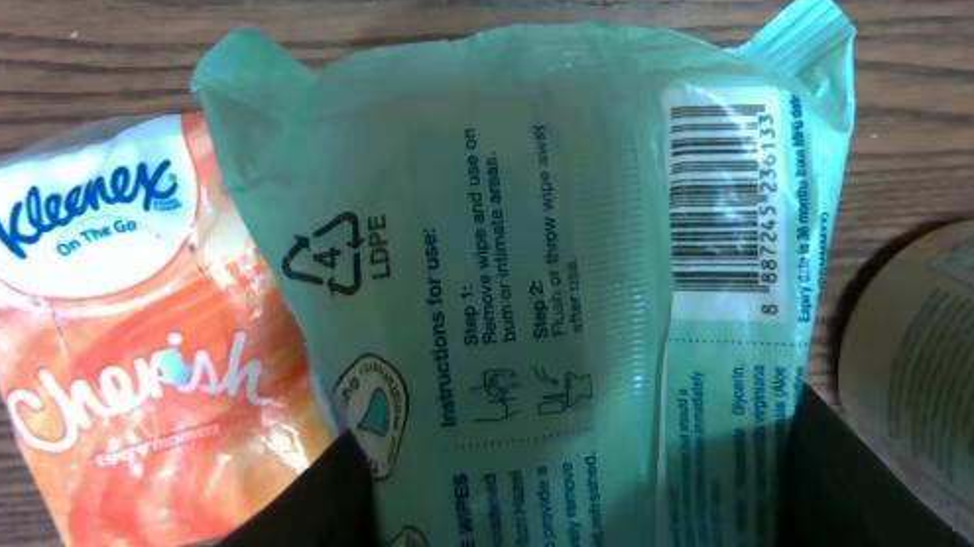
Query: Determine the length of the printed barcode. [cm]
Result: I make the printed barcode about 2.2 centimeters.
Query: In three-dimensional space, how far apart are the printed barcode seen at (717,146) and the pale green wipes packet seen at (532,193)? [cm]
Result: Close to 2.3 centimeters.
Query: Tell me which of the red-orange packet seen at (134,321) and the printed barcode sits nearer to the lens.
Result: The printed barcode, I think.
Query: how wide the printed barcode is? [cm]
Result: That'd be about 1.2 centimeters.
